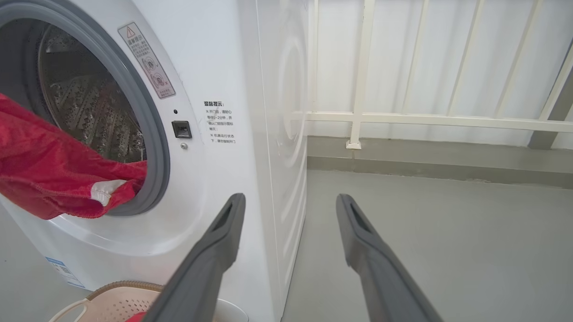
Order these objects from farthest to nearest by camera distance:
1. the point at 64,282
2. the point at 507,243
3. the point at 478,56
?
the point at 478,56 > the point at 507,243 > the point at 64,282

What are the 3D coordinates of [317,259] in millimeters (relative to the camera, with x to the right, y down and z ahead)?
(92, 302, 678)

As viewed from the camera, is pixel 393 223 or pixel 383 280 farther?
pixel 393 223

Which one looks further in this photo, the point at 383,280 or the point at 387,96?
the point at 387,96

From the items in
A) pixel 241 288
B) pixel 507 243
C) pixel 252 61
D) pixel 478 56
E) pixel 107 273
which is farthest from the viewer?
pixel 478 56

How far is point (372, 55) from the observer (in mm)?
1142

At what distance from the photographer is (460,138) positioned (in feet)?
4.068

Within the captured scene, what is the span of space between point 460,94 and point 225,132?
4.147 feet

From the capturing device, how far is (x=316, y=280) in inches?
24.21

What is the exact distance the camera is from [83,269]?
1.658 ft

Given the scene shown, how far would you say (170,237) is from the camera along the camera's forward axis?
15.59 inches

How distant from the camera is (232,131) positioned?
0.260 meters

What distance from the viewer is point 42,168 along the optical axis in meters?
0.276

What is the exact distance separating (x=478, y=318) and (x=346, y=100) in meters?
1.018

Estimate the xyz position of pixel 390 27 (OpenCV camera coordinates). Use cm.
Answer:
(46.7, -60.2, 108.2)

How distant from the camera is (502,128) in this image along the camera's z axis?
46.28 inches

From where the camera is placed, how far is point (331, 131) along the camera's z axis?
4.421 feet

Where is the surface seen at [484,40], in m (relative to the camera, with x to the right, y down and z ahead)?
(0.857, -0.524, 1.012)

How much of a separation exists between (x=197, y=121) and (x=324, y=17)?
42.99 inches

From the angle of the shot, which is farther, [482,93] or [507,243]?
[482,93]

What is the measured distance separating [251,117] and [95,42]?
0.670ft

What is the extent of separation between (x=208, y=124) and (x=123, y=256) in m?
0.371

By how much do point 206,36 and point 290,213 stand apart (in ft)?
1.288
